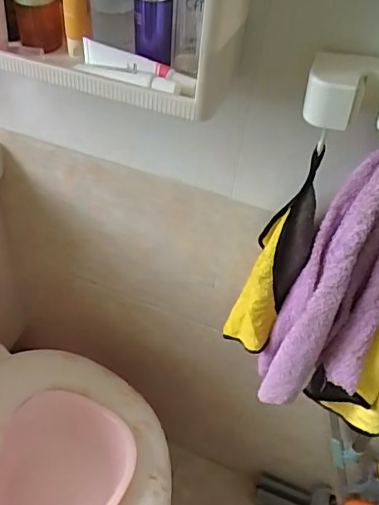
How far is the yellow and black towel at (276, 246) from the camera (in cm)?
64.5
